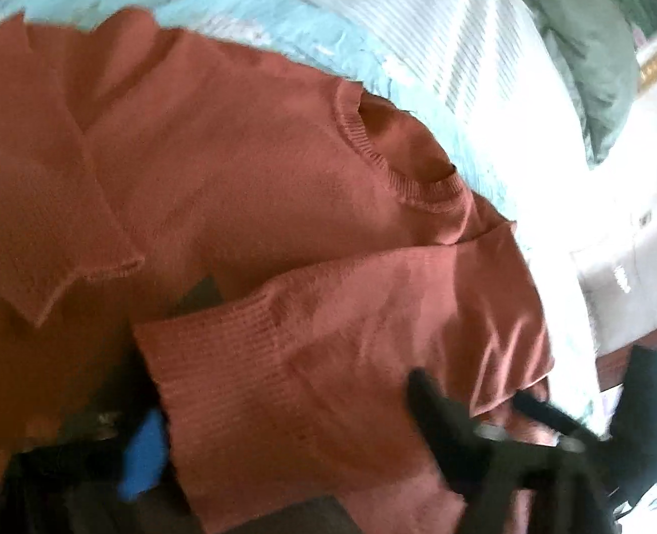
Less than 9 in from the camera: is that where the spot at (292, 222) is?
yep
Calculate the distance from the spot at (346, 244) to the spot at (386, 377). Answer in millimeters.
80 mm
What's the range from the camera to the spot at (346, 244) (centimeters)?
18.4 cm
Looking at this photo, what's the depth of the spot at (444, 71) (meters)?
0.388 m
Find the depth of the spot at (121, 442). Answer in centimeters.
5.7 cm
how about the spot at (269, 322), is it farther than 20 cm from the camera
nope
